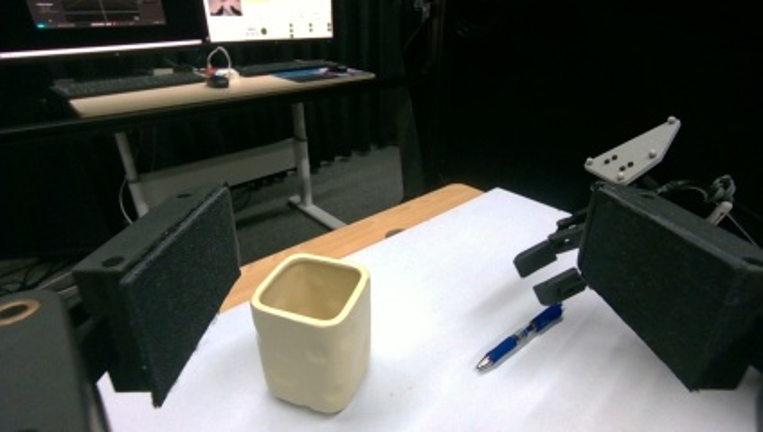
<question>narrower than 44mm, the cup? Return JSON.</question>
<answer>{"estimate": false}</answer>
